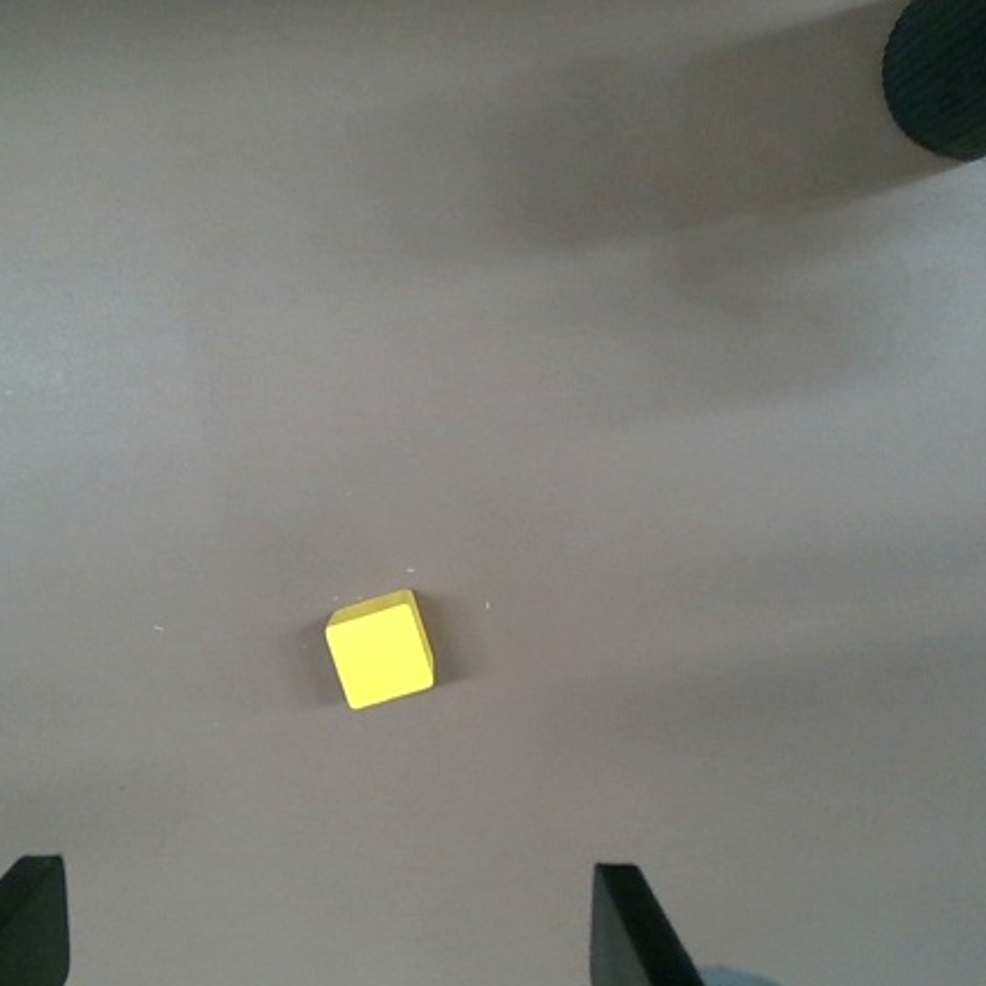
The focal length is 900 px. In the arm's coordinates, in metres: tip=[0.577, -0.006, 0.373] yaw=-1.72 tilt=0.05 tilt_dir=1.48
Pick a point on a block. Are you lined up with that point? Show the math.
Block: pixel (380, 651)
Going straight down, the gripper lands at: (400, 586)
Gap right in the image ≈ -0.011 m
Gap up in the image ≈ -0.030 m
Image right, in the arm's axes = (cos(yaw), sin(yaw)) = (cos(-1.72), sin(-1.72)) = (-0.149, -0.989)
Image up, in the arm's axes = (-sin(yaw), cos(yaw)) = (0.989, -0.149)
Move = gap right × image right + gap up × image up = -0.011 × (-0.149, -0.989) + (-0.030) × (0.989, -0.149) = (-0.028, 0.015) m
Target = tip + move = (0.577, -0.006) + (-0.028, 0.015) = (0.549, 0.009) m
Distance to move = √((-0.028)² + 0.015²) = 0.032 m
Lined up (within 0.02 m)? 0.032 ≥ 0.02, so no
